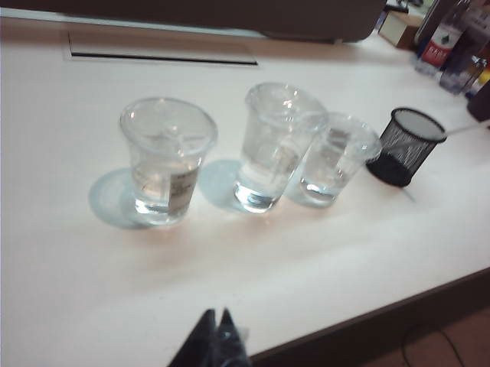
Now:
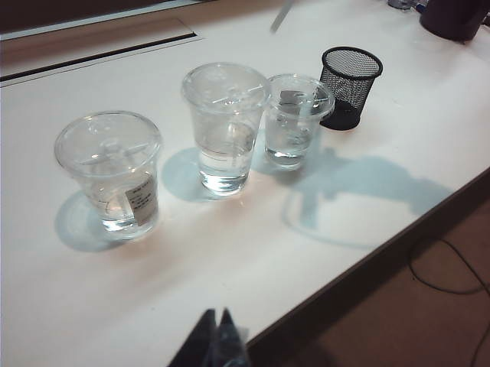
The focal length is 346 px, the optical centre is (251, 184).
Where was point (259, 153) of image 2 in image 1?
[293, 183]
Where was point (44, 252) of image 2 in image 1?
[72, 214]
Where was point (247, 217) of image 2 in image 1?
[270, 237]
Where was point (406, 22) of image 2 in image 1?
[453, 104]
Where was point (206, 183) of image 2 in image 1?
[237, 195]
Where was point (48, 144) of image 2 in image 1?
[102, 120]
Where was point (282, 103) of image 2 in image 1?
[331, 137]
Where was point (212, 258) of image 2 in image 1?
[228, 265]
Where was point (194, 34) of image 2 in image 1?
[256, 64]
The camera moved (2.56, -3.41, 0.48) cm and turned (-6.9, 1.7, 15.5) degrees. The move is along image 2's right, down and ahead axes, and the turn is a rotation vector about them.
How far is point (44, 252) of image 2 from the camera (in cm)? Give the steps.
In image 1: (72, 214)
Lens distortion: small
Without the rotation = (72, 214) rotated by (6.9, -1.7, -15.5) degrees = (70, 221)
Parallax in y = 221 − 252 = -31 px
Pixels from centre = 221 − 184 = 37 px
Depth = (focal length × move down − pixels from centre × move ahead) ÷ parallax = (346 × (-3.41) − 37 × 0.48) ÷ (-31) = (-1179.86 − 17.76) ÷ (-31) = -1197.62 ÷ (-31) = 38.6 cm
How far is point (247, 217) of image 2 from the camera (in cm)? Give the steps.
In image 1: (270, 237)
Lens distortion: small
Without the rotation = (270, 237) rotated by (6.9, -1.7, -15.5) degrees = (267, 190)
Parallax in y = 190 − 217 = -27 px
Pixels from centre = 190 − 184 = 6 px
Depth = (focal length × move down − pixels from centre × move ahead) ÷ parallax = (346 × (-3.41) − 6 × 0.48) ÷ (-27) = (-1179.86 − 2.88) ÷ (-27) = -1182.74 ÷ (-27) = 43.8 cm
